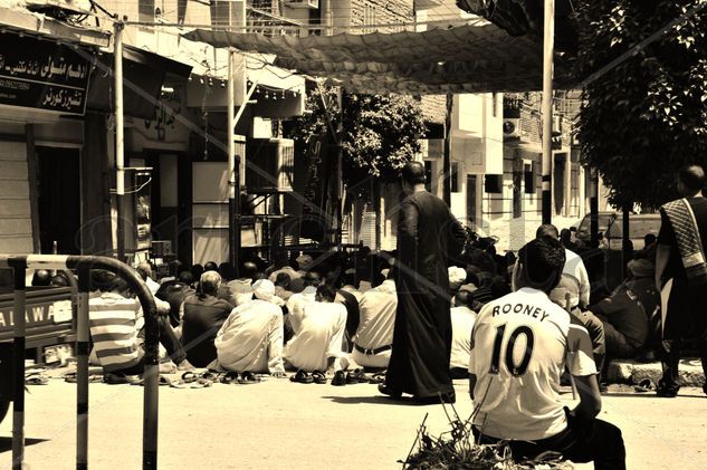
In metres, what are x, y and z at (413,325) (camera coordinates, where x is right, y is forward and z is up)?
(0.48, 9.72, -0.72)

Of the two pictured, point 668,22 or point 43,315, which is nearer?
point 43,315

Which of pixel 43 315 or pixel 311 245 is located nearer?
pixel 43 315

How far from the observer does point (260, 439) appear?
27.1 ft

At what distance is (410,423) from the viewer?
8.84 meters

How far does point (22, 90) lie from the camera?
1719cm

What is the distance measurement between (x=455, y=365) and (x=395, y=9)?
27348 mm

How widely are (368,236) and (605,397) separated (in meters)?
25.4

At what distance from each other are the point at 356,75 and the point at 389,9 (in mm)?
19320

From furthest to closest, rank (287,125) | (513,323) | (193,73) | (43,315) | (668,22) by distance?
(287,125) → (193,73) → (668,22) → (43,315) → (513,323)

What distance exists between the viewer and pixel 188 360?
1190 centimetres

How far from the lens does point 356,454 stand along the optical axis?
25.3ft

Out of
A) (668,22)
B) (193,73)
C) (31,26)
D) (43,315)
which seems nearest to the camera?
(43,315)

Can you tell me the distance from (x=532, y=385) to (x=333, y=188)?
17.8 metres

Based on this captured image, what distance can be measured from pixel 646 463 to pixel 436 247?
297 cm

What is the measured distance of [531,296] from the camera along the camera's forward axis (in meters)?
5.15

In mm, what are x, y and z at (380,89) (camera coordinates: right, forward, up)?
(420, 19219, 2276)

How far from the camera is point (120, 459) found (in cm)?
764

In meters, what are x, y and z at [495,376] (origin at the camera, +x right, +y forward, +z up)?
(0.59, 5.09, -0.59)

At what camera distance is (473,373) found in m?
5.22

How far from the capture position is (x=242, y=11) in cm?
2377

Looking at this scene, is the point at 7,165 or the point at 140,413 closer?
the point at 140,413

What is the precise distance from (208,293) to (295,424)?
11.0ft
